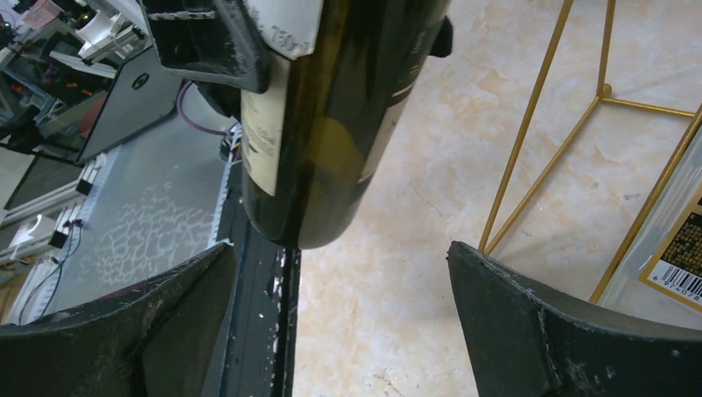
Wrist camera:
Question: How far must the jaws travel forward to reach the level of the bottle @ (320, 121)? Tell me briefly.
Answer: Looking down the gripper's axis, the fingertips are behind the bottle @ (320, 121) by 0.029 m.

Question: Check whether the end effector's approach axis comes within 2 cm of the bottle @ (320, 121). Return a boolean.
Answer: false

